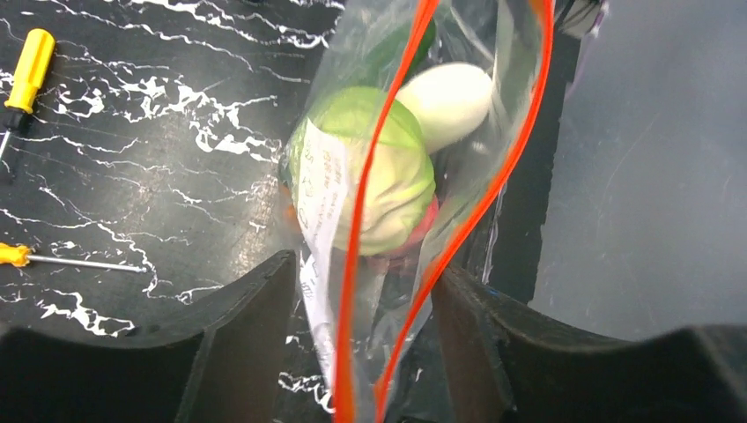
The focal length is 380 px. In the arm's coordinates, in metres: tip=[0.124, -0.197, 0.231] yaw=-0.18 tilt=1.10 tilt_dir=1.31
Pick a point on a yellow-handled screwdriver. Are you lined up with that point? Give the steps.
Yellow-handled screwdriver: at (37, 50)
Spot straight below the gripper: (327, 283)
Error right in the picture ≈ -0.276 m
Error up in the picture ≈ 0.208 m
Picture right, in the arm's axes = (cos(yaw), sin(yaw)) = (cos(-0.18), sin(-0.18)) = (0.984, -0.179)
Picture up, in the arm's axes = (-sin(yaw), cos(yaw)) = (0.179, 0.984)
Move = error right · picture right + error up · picture up = -0.276 · (0.984, -0.179) + 0.208 · (0.179, 0.984) = (-0.234, 0.254) m
New position = tip + move = (0.124, -0.197) + (-0.234, 0.254) = (-0.110, 0.057) m
Distance to move = √((-0.234)² + 0.254²) = 0.345 m
Lined up (within 0.02 m)? 0.345 ≥ 0.02, so no
